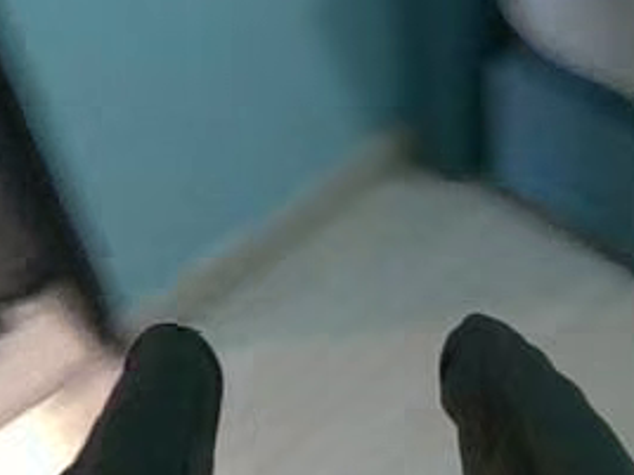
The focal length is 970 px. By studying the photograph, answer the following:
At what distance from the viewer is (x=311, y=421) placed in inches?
38.20

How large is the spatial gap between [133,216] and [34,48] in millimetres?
219

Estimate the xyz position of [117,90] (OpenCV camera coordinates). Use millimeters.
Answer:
(-177, -130, 839)

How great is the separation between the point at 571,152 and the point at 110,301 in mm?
489

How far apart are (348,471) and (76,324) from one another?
343mm

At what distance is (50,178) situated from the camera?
851 mm

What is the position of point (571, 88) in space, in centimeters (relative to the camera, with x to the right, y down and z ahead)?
(24.0, -14.2, 92.6)

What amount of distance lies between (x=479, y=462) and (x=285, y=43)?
0.874 metres

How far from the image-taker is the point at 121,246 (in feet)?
3.114

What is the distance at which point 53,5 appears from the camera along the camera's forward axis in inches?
29.75

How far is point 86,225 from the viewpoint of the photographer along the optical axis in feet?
2.960

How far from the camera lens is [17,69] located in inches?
30.35

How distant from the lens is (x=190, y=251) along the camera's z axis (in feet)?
3.359

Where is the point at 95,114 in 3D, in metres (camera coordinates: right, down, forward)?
(-0.196, -0.109, 0.837)

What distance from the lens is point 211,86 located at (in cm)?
90.8

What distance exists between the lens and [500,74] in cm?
98.5

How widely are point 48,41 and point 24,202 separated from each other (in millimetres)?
181
